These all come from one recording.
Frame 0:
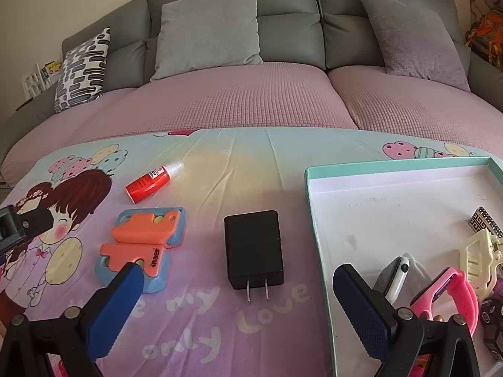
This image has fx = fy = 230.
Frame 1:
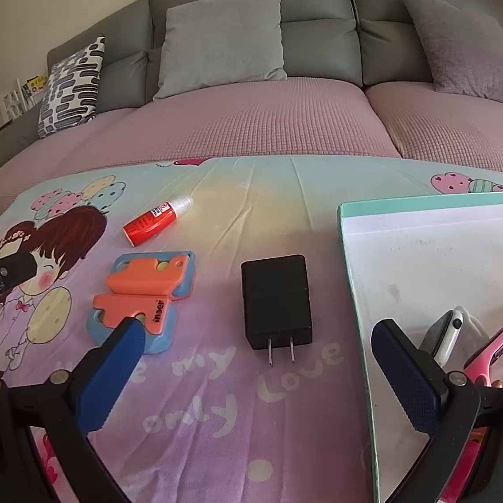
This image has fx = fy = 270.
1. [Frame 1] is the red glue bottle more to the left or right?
Left
